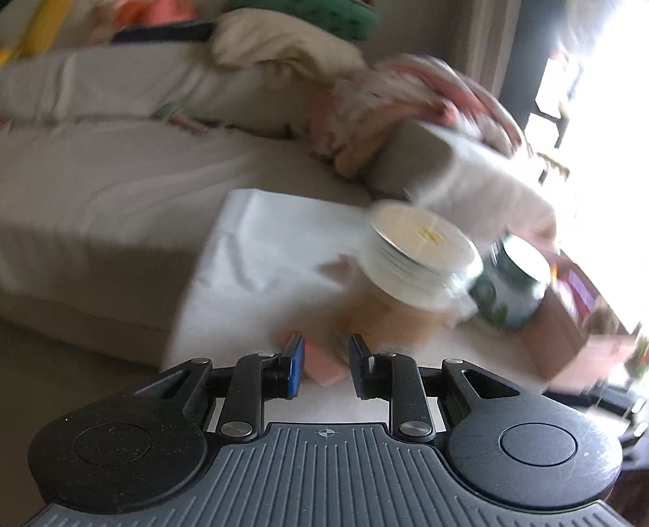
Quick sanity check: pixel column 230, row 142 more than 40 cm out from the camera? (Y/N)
Y.
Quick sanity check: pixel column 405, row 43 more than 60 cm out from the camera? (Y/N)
Y.
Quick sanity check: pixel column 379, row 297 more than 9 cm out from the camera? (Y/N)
Y.
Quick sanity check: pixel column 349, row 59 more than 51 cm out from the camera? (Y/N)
Y.
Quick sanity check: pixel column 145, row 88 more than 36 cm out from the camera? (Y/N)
Y.
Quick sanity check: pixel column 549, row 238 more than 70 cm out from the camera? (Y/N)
N.
